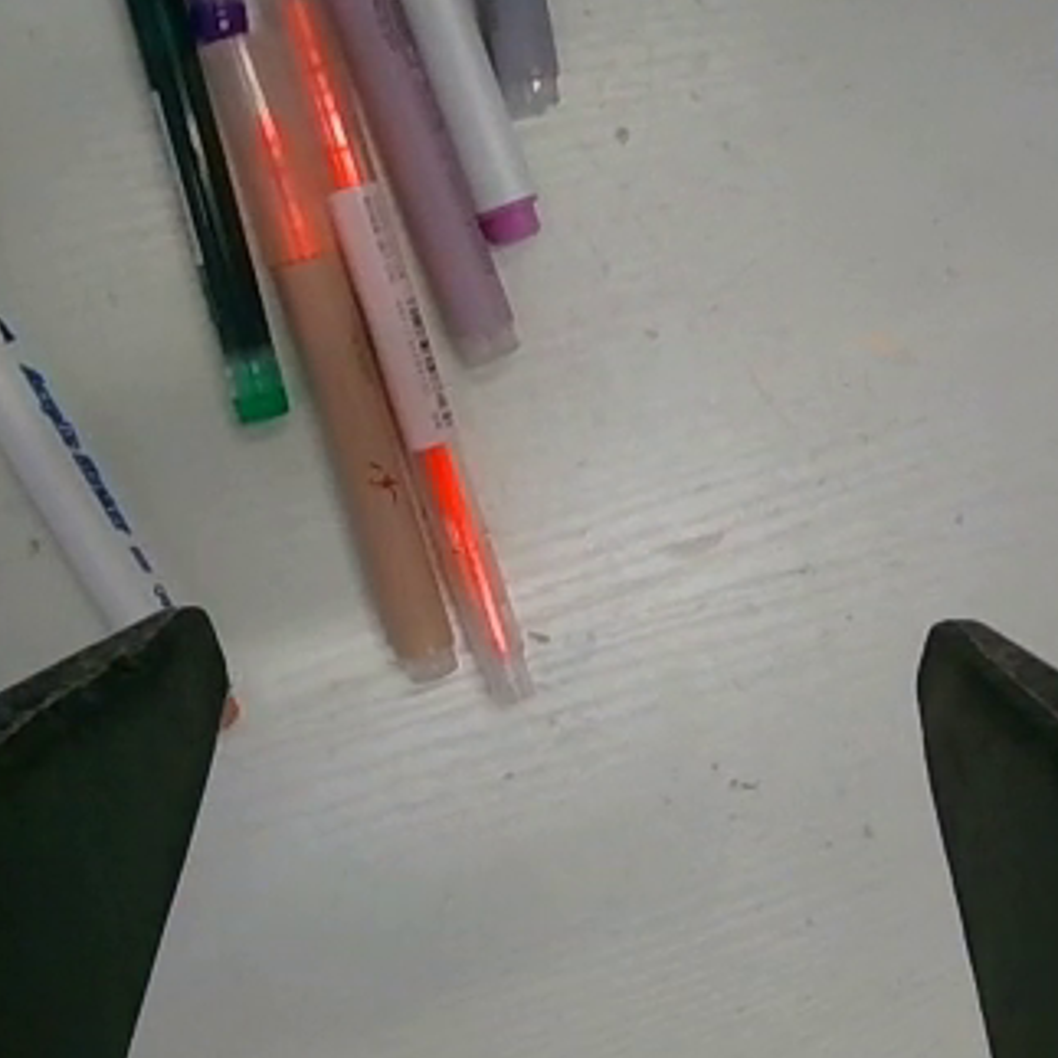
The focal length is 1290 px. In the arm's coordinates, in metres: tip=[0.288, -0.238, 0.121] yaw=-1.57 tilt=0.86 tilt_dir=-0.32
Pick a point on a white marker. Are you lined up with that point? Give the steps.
White marker: at (37, 407)
Going straight down, the gripper lands at: (414, 551)
Offset right in the image ≈ -0.064 m
Offset up in the image ≈ 0.026 m
Image right, in the arm's axes = (cos(yaw), sin(yaw)) = (cos(-1.57), sin(-1.57)) = (0.001, -1.000)
Image up, in the arm's axes = (-sin(yaw), cos(yaw)) = (1.000, 0.001)
Move = offset right * image right + offset up * image up = -0.064 * (0.001, -1.000) + 0.026 * (1.000, 0.001) = (0.026, 0.064) m
New position = tip + move = (0.288, -0.238) + (0.026, 0.064) = (0.314, -0.174) m
Length of the move = sqrt(0.026^2 + 0.064^2) = 0.069 m
Lined up (within 0.02 m)? 0.069 >= 0.02, so no
